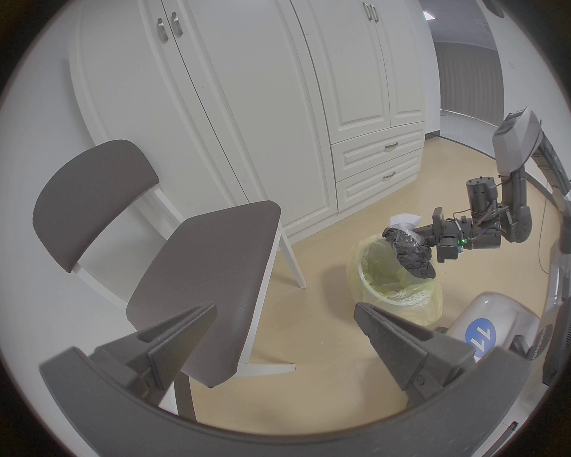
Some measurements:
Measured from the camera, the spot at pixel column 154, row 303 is 9.6 inches away.
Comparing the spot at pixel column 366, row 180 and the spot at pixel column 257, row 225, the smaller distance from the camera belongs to the spot at pixel column 257, row 225.
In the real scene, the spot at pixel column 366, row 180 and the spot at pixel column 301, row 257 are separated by 21.4 inches, point to point.
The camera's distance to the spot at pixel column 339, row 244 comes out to 29.8 inches.
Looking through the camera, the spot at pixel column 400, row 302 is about 11.4 inches away.
